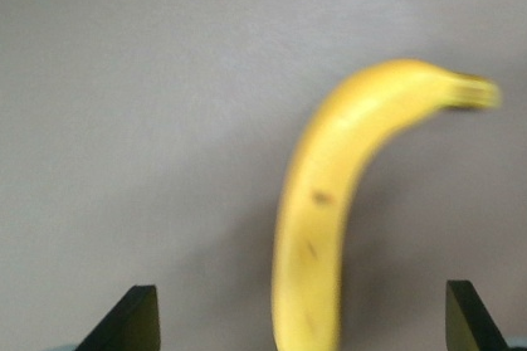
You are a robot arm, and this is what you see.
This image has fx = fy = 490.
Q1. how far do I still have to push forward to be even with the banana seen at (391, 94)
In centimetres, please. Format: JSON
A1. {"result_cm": 9.6}

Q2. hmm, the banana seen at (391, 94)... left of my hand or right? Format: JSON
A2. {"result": "right"}

